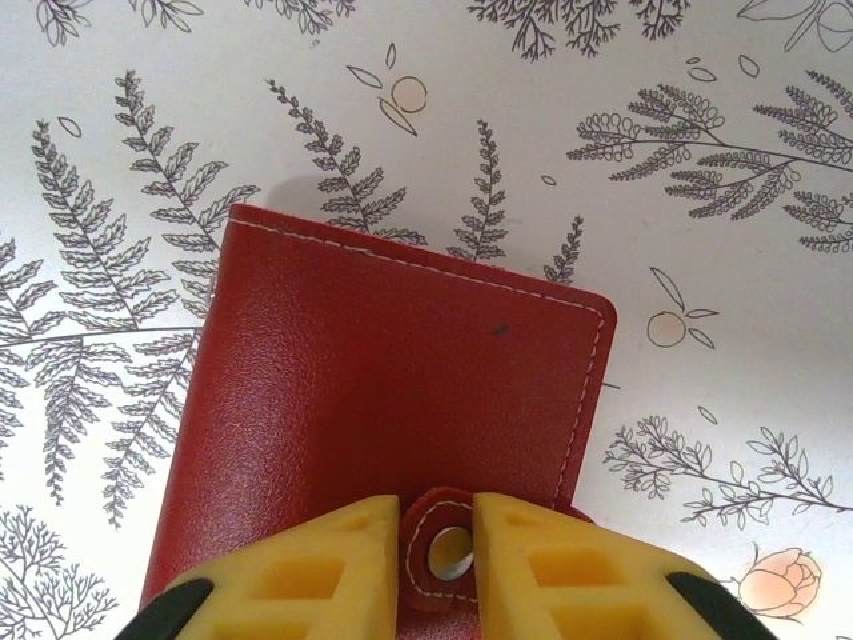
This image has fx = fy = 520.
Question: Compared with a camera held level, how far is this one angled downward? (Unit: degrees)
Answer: 85 deg.

